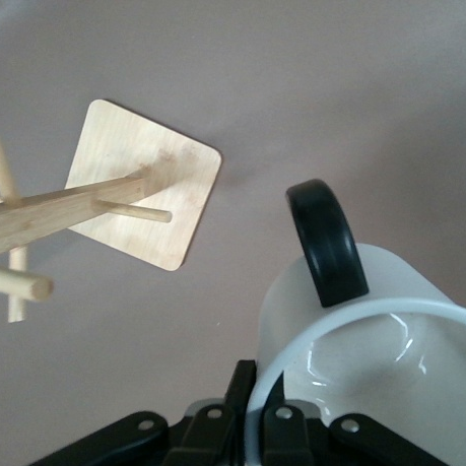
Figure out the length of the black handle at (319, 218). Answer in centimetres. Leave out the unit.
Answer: 3.7
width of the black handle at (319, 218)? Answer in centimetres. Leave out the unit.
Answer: 1.5
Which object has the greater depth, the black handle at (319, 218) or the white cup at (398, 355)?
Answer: white cup
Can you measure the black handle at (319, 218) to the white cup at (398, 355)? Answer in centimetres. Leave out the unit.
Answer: 11.7
